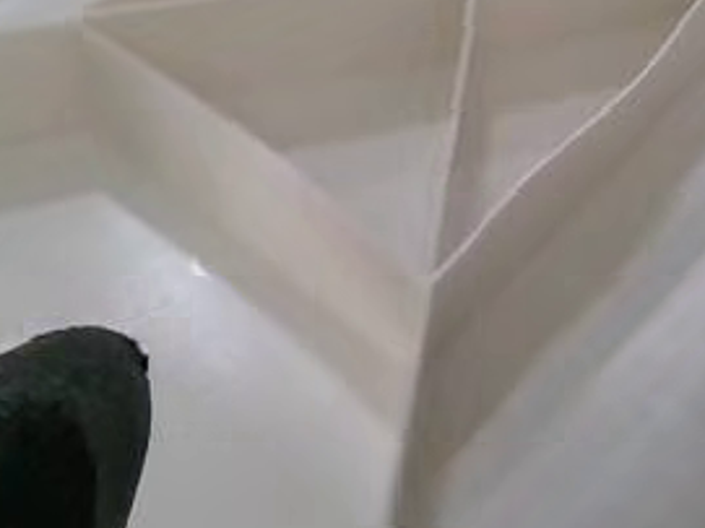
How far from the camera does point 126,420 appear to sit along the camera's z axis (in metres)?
0.093

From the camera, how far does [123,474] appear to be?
9.2cm

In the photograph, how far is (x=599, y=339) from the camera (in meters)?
0.174

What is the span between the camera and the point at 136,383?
96mm

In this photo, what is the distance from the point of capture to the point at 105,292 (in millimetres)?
179

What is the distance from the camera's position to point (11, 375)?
82 mm

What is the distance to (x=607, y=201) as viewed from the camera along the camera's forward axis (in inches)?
7.38

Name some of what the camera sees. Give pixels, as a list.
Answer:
- X-shaped ribs (474,53)
